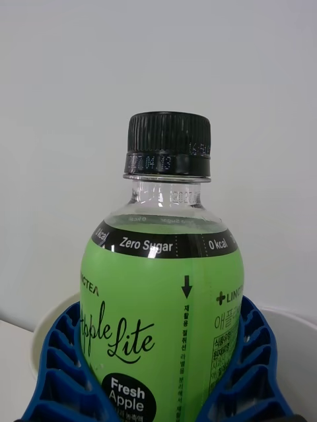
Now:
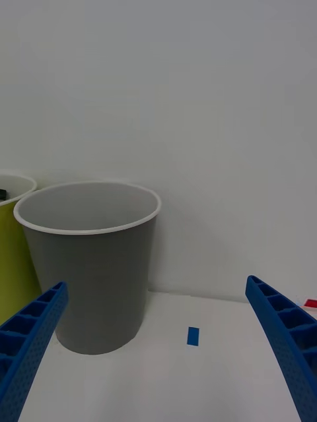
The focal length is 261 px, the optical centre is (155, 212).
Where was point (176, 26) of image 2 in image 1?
out of view
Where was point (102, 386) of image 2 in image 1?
out of view
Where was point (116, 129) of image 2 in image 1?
[290, 256]
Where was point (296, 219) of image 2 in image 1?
out of view
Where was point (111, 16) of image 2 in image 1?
[301, 122]
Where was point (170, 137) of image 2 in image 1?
out of view
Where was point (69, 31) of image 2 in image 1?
[234, 143]
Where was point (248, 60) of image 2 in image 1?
out of view
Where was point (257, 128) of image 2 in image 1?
out of view
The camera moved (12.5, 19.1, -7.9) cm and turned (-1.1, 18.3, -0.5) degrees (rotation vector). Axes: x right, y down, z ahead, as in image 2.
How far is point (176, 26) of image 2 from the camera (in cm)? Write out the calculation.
Same point in image 1: out of view, so can't triangulate
Estimated depth ~ 36.7 cm
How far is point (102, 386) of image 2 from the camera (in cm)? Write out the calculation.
Same point in image 1: out of view, so can't triangulate
Estimated depth ~ 35.9 cm
